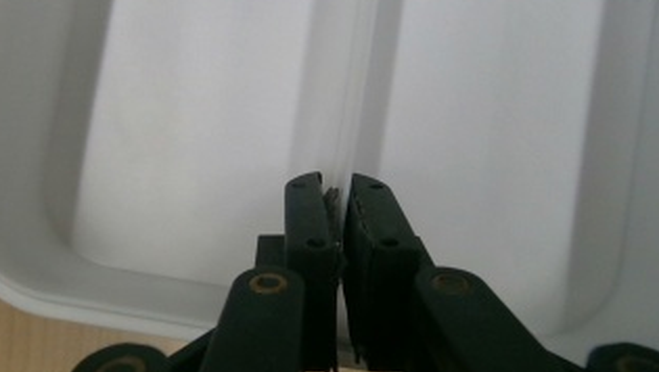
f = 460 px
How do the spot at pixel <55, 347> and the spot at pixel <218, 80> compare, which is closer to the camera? Going with the spot at pixel <218, 80>.
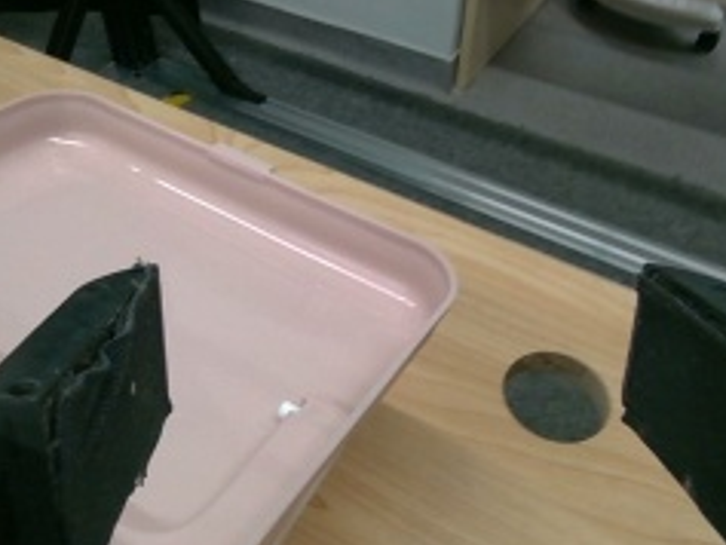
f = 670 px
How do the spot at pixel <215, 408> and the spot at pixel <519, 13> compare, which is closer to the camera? Going with the spot at pixel <215, 408>.
